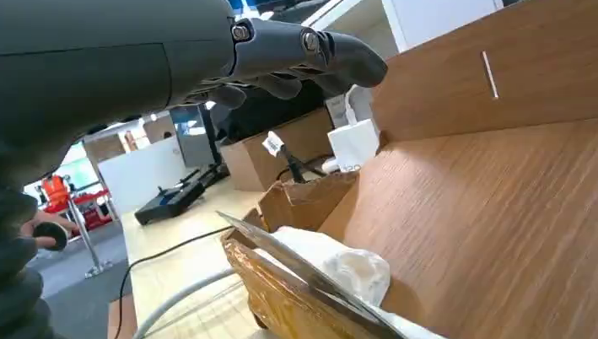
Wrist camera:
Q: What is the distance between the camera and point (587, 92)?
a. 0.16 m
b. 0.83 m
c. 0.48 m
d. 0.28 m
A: a
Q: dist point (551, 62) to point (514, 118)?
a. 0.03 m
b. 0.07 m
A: a
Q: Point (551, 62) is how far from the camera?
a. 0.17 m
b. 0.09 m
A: a
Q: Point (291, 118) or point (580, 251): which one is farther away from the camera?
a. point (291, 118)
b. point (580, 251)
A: a
